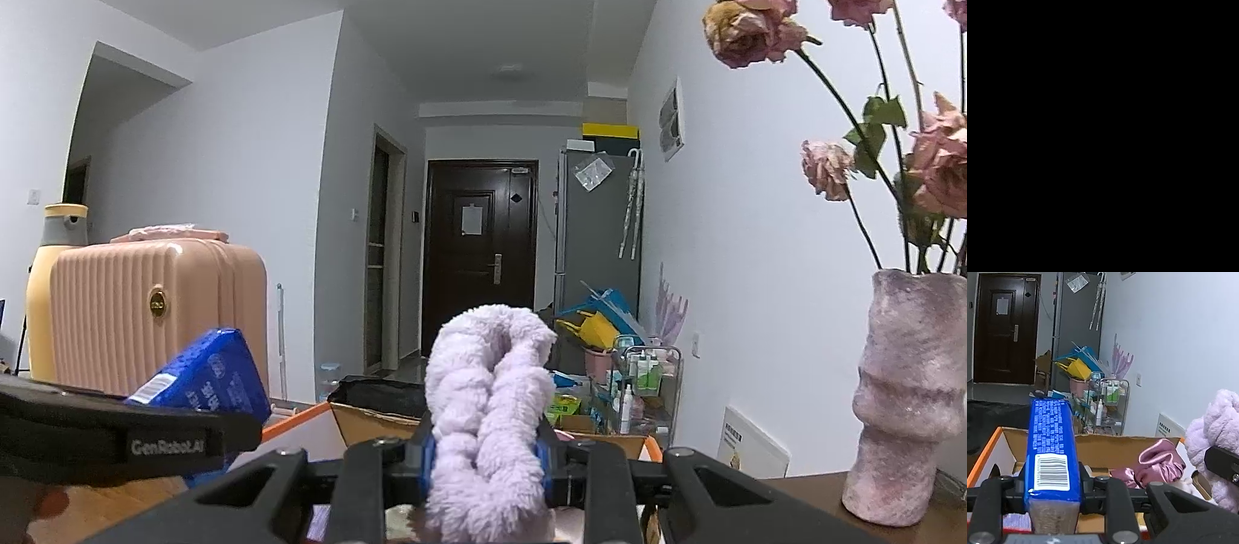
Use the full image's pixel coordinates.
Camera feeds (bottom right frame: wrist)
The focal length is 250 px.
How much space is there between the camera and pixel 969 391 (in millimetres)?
3624

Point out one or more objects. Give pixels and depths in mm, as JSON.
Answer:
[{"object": "pink satin scrunchie", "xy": [1161, 461], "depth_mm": 311}]

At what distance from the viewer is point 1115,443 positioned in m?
0.418

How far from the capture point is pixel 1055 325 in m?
2.657

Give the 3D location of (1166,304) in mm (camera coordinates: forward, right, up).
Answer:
(1407, 414, 635)

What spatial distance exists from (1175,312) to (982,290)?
3.851 meters

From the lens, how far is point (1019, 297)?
3.959 meters

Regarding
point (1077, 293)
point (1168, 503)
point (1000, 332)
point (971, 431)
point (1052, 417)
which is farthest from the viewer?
point (1000, 332)

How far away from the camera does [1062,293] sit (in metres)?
2.577

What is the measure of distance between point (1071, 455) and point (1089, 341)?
283.0 centimetres

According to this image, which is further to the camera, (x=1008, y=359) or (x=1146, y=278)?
(x=1008, y=359)

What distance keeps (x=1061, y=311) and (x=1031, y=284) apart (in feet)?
6.285

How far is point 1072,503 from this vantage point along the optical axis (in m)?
0.096

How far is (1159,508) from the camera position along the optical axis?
0.276 feet

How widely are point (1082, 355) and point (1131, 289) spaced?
2.719 ft

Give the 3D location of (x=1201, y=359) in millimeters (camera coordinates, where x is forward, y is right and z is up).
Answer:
(1105, 485, 225)

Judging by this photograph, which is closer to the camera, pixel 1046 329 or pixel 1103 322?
pixel 1103 322

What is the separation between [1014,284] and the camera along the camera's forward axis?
12.655 ft
